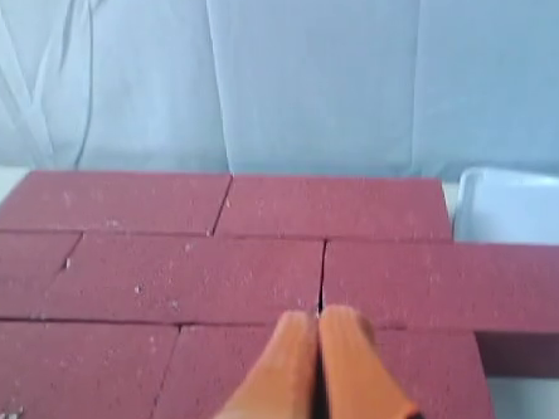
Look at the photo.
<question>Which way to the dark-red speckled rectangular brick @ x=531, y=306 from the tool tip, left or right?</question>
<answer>Right.</answer>
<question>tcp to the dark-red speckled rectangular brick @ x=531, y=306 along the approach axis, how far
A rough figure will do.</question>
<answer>Approx. 35 cm.</answer>
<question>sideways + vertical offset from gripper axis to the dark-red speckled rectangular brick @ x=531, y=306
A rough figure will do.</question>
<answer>Right by 18 cm, then down by 20 cm.</answer>
